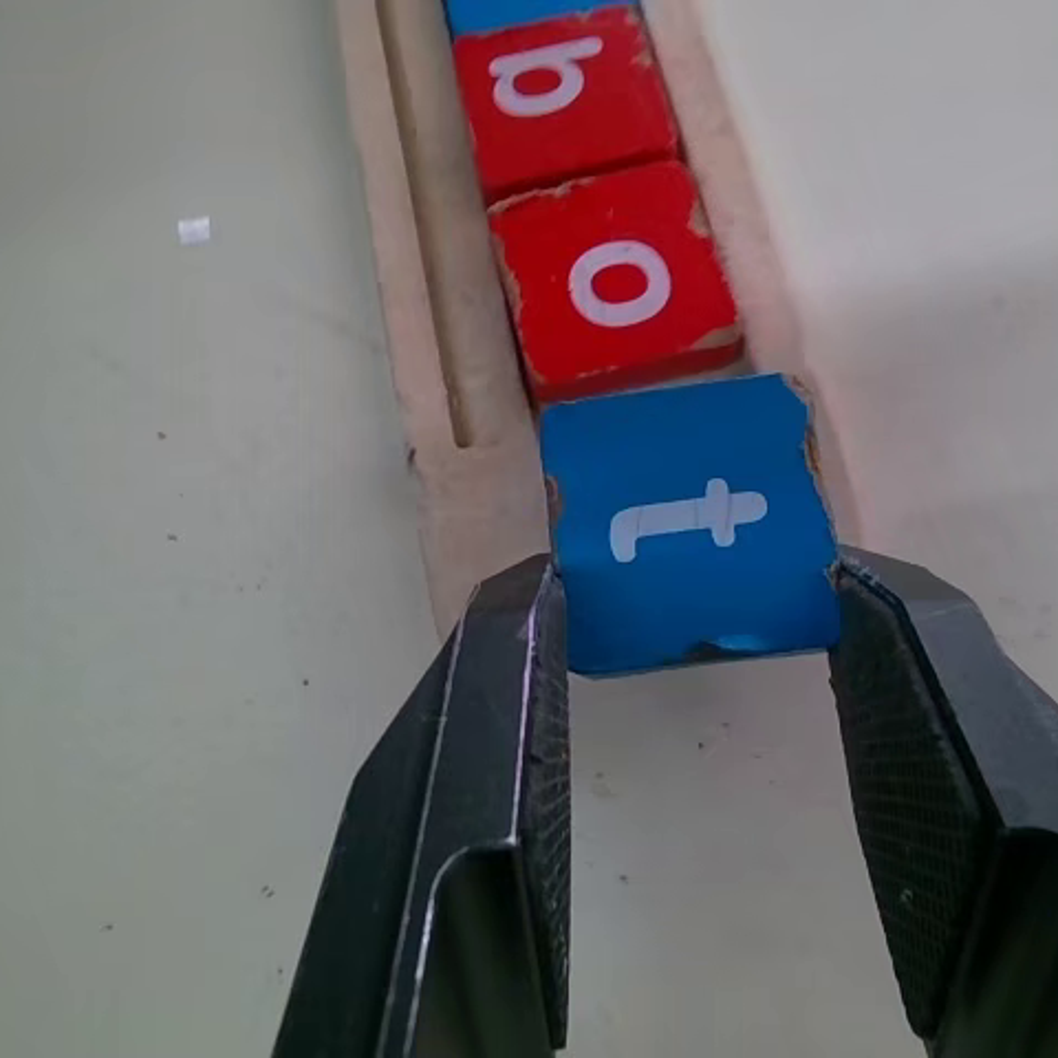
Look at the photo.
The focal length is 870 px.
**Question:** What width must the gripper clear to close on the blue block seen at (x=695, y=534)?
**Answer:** 1.2 in.

